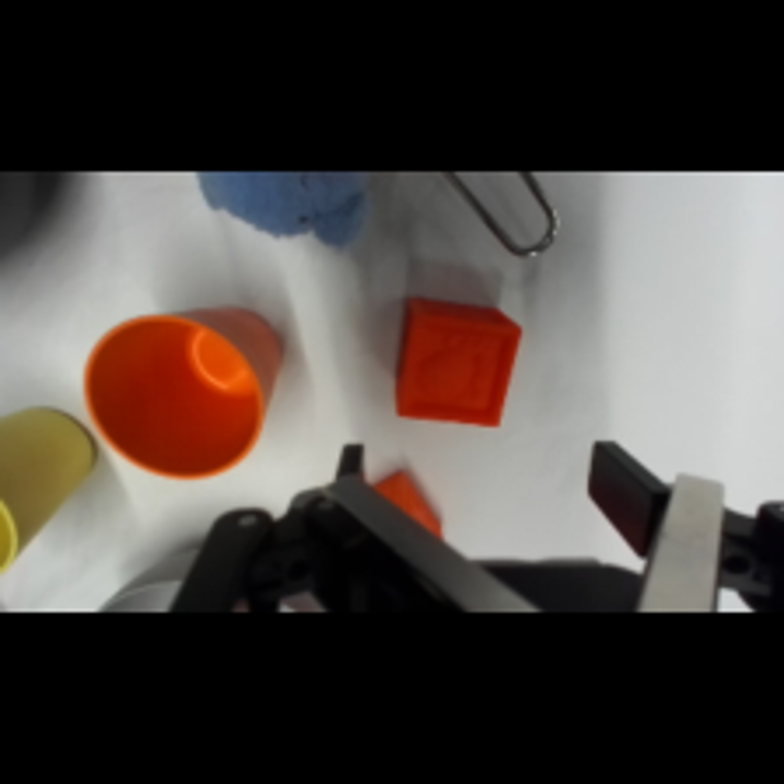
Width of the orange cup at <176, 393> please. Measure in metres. 0.086m
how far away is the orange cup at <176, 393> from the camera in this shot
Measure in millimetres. 237mm
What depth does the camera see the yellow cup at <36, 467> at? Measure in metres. 0.230m
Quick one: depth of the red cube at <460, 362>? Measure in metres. 0.212m
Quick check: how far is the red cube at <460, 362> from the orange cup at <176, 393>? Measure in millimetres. 158mm
